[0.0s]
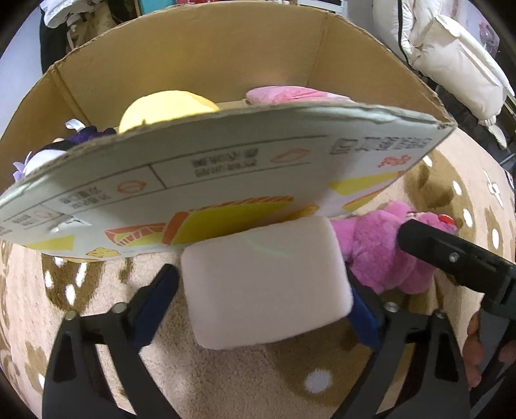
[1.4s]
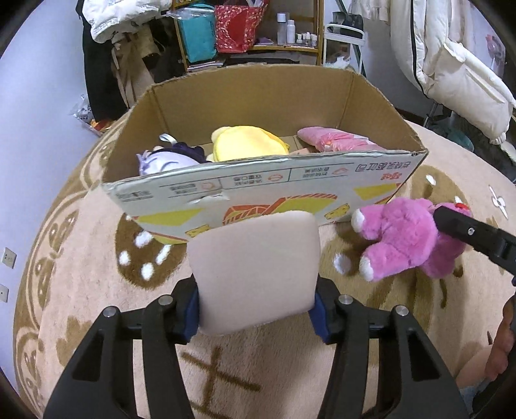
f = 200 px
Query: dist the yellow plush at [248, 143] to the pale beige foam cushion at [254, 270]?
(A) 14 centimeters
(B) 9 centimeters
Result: (A)
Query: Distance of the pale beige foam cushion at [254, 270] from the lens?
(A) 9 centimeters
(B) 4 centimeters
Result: (A)
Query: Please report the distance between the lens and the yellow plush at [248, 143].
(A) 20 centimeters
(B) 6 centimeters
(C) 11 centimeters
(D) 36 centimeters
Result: (A)
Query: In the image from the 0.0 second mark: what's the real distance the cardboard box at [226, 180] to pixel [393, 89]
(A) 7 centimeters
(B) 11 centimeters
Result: (B)
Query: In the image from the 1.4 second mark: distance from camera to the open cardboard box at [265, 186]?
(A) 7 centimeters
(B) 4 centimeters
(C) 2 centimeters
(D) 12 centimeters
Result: (D)
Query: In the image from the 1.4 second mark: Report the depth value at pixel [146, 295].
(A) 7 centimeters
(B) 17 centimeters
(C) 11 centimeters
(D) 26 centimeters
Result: (B)
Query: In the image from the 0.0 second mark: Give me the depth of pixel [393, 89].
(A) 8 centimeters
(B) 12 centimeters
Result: (A)
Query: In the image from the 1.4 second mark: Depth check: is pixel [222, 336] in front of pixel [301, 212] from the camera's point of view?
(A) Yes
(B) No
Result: (B)
